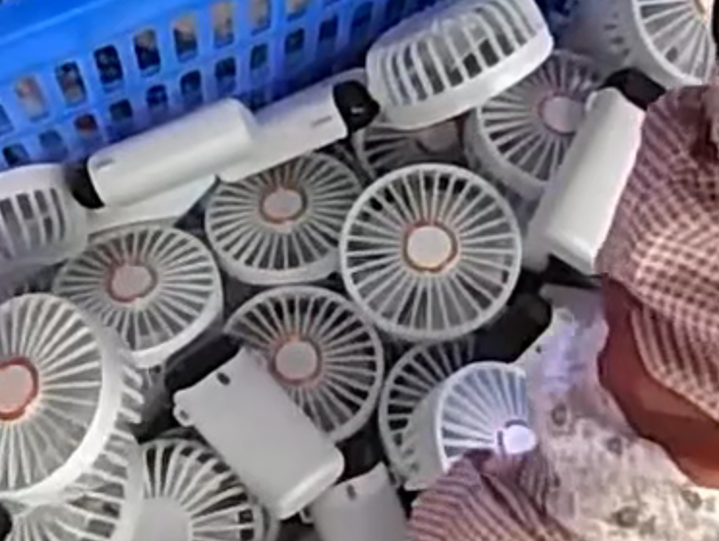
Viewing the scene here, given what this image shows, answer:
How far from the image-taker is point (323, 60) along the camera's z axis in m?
0.644

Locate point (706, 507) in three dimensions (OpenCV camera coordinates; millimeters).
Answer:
(92, 63, 324)

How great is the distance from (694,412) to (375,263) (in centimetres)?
28.8

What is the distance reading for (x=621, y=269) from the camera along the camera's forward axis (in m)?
0.332

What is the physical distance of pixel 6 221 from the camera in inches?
22.52

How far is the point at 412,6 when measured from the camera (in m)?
0.634

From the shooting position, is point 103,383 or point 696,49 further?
point 696,49

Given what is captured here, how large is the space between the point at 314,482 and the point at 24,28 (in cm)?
24.5

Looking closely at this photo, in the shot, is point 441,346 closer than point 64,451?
No

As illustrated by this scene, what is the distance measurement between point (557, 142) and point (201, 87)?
7.12 inches

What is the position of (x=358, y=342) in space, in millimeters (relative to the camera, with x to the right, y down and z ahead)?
(-1, 38, 624)

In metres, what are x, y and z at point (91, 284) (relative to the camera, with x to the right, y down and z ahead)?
(-0.142, 0.008, 0.620)

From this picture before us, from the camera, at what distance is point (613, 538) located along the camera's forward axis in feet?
1.111

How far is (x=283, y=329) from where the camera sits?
2.035ft

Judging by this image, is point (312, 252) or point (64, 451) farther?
point (312, 252)

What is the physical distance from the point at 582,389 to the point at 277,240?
0.301 meters

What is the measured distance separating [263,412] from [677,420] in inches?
11.00

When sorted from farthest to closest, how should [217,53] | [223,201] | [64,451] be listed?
[223,201] → [217,53] → [64,451]

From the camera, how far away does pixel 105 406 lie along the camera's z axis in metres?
0.475

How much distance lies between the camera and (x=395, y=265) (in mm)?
594

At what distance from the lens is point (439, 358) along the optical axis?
2.011 feet

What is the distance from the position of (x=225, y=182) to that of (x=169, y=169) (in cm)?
7.3

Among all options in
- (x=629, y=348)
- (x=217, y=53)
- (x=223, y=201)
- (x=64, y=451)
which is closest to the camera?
(x=629, y=348)
